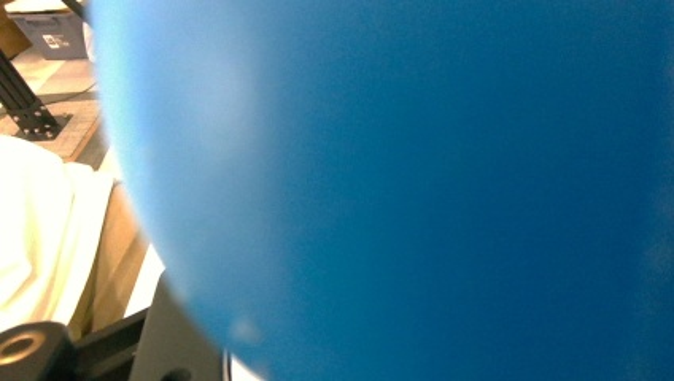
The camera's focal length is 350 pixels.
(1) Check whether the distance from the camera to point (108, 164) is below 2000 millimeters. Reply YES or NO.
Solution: YES
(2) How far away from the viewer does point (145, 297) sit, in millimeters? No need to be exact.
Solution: 212 millimeters
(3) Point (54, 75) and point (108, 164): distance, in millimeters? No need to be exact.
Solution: 724 millimeters
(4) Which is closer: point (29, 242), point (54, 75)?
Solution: point (29, 242)
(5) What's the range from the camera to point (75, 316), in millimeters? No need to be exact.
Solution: 296 millimeters
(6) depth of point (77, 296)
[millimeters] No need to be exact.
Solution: 290 millimeters
